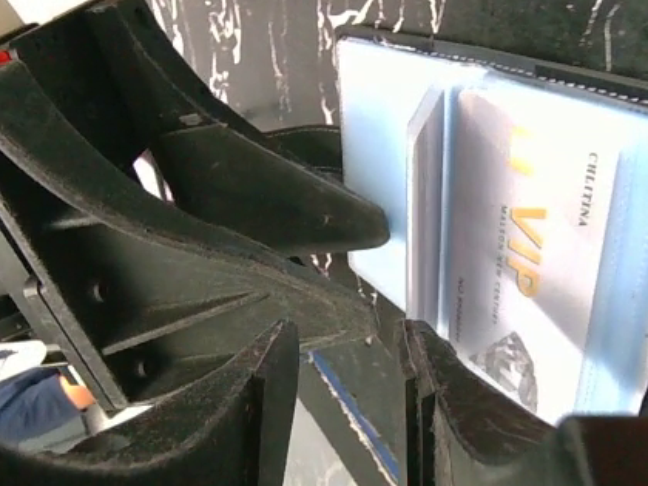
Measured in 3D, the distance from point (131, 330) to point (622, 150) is 0.139 meters.
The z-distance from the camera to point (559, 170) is 0.141 meters.
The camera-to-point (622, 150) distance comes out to 0.124 meters.
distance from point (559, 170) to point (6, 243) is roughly 0.141 meters
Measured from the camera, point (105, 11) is 0.192 meters away.
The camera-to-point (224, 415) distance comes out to 0.087 meters.
